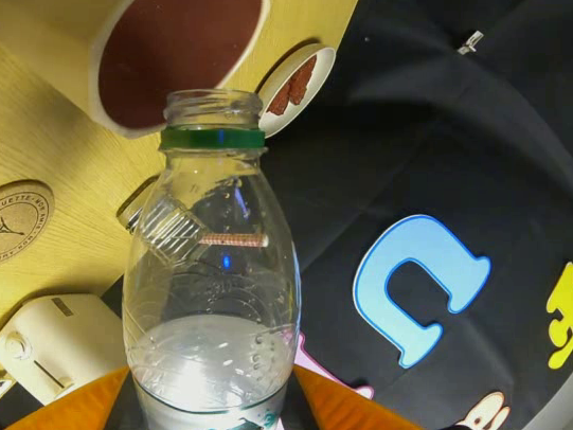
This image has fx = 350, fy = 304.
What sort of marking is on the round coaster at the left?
Dark printed lettering and a line drawing
Depth to the round coaster near column 2, row 222, please. (Unit: m)
~0.197 m
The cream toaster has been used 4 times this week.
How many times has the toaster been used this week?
4 times
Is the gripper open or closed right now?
It is partly open, with its orange fingers apart on either side of the bottle.
Tell me the distance from the viewpoint to point column 428, row 13. (Unit: m)
~0.759 m
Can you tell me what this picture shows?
A clear bottle is held up close to the camera above a light wooden surface and black cloth, with a cream toaster, a round coaster, dishes and colourful cut-out shapes around it.
